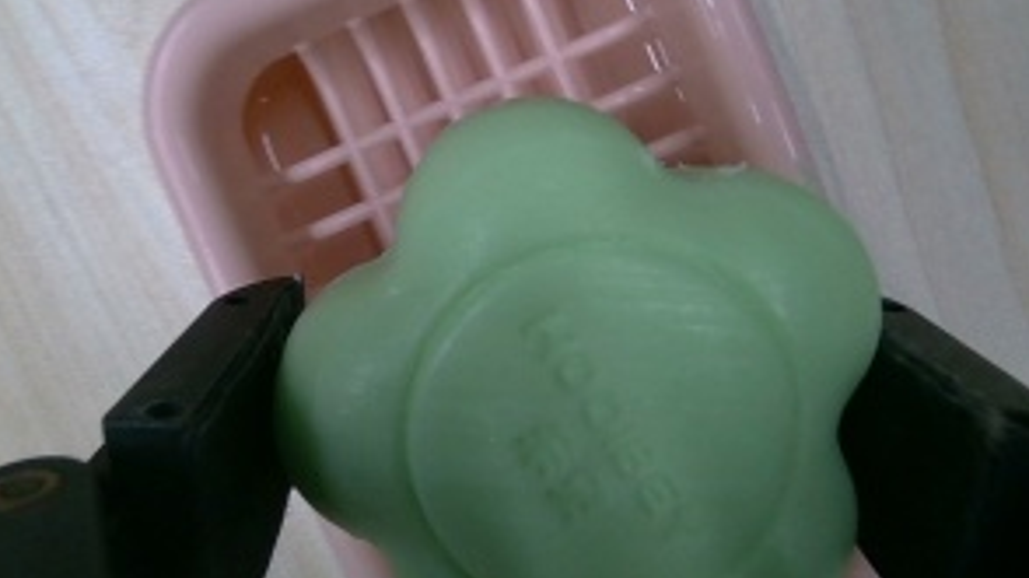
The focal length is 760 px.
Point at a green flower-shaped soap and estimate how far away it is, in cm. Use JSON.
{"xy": [572, 380], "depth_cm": 6.9}
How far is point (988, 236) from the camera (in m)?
0.136
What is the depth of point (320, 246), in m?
0.125
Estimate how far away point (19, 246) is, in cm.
14.6
